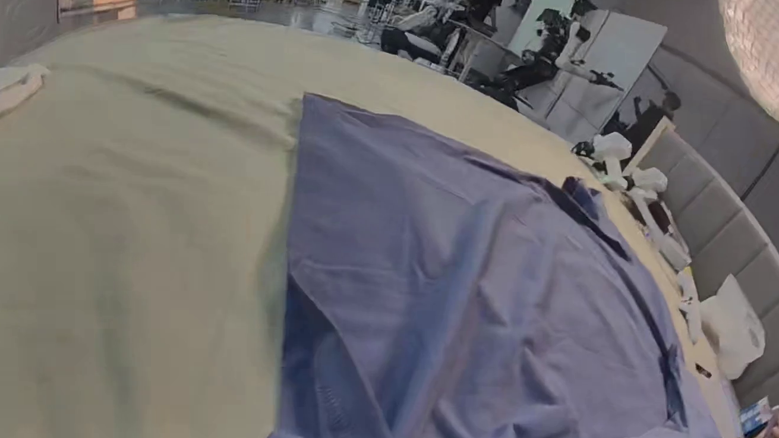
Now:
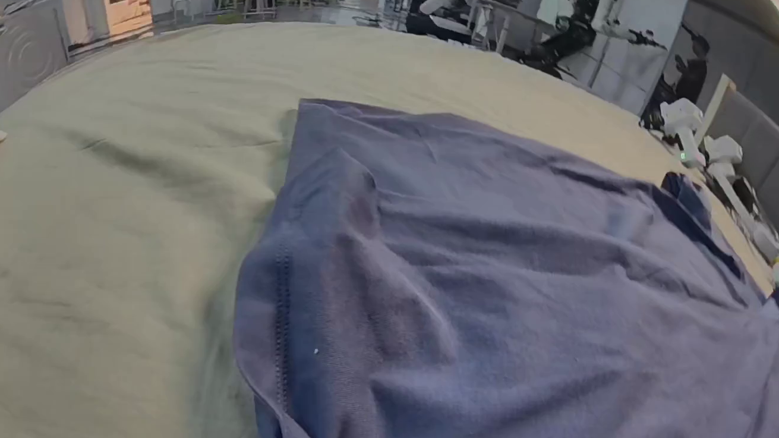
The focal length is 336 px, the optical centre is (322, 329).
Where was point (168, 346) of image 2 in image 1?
[241, 194]
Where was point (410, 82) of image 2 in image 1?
[377, 93]
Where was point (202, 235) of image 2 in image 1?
[253, 152]
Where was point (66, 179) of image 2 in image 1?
[139, 109]
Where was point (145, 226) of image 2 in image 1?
[215, 143]
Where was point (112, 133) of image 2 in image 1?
[167, 87]
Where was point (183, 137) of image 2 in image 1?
[226, 101]
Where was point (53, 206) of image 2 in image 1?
[134, 122]
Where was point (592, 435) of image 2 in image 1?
[462, 265]
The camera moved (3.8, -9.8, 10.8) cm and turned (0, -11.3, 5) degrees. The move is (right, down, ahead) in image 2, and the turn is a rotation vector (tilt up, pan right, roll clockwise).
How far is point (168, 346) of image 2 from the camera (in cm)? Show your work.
Same point in image 1: (241, 194)
Lens distortion: too large to triangulate
Estimated depth ≈ 11.9 cm
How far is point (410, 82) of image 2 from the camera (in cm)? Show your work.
Same point in image 1: (377, 93)
Lens distortion: too large to triangulate
Estimated depth ≈ 30.7 cm
